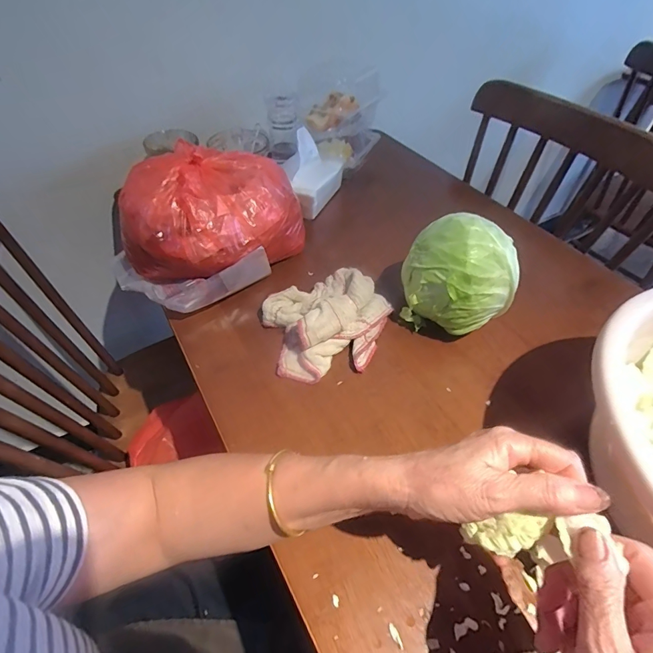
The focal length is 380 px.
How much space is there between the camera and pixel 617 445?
0.860 feet

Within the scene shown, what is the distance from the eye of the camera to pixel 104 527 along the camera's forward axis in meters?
0.26

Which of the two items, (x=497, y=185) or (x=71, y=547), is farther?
(x=497, y=185)

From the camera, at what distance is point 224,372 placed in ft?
1.44

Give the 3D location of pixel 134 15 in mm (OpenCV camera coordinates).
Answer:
(-161, -261, 316)

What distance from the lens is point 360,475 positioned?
25.9 cm

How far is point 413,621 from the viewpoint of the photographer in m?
0.29

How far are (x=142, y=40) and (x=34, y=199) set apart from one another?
1.656 ft

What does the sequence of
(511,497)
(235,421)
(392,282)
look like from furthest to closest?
(392,282)
(235,421)
(511,497)

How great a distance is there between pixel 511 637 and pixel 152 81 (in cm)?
69.3

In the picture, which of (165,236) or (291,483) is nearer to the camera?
(291,483)

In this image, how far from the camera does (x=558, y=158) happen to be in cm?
71.9

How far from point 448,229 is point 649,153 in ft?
1.36

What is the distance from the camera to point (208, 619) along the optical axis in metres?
0.45

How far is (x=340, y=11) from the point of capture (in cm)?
57.5

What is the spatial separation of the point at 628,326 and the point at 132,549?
45.0 centimetres

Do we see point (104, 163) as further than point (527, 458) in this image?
Yes

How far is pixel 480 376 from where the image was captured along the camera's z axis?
440 millimetres

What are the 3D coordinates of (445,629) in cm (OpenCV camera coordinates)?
(9.0, 22.9, 28.5)

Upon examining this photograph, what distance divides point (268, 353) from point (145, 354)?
52.2cm

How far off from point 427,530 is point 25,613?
28.3 cm

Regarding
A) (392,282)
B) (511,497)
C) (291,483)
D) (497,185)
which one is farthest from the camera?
(497,185)

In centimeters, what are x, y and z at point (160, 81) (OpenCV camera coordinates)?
(-21.8, -32.2, 49.5)
